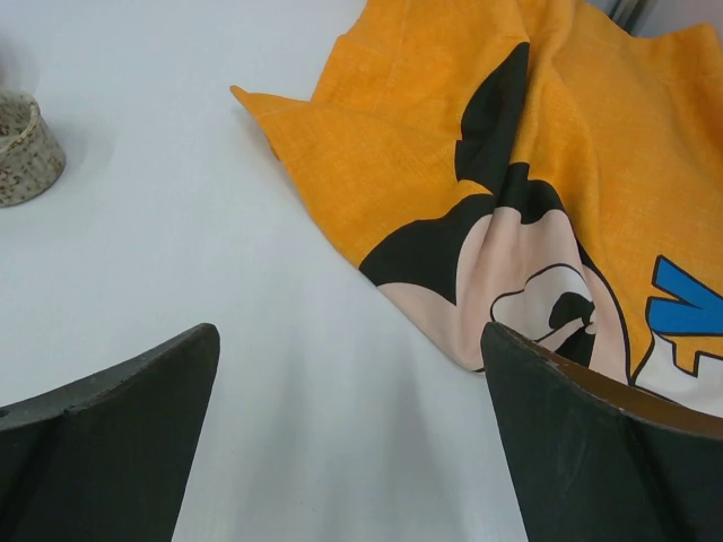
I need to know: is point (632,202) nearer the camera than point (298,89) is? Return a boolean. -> true
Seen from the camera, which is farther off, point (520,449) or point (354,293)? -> point (354,293)
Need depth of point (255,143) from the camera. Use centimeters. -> 31.7 centimetres
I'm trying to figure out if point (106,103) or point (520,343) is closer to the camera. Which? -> point (520,343)
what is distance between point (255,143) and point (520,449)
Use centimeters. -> 27.0 centimetres
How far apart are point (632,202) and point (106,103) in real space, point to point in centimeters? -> 38.8 centimetres
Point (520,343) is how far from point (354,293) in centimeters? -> 13.8 centimetres
